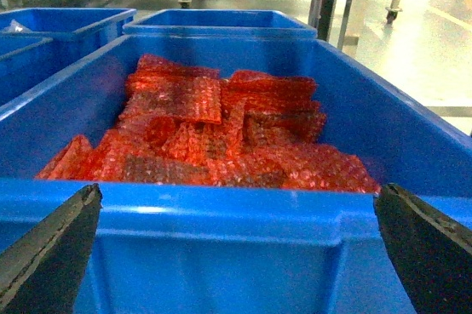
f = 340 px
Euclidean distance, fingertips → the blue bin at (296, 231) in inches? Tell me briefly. 2.9 inches from the fingertips.
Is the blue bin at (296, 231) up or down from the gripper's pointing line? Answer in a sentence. The gripper should go down.
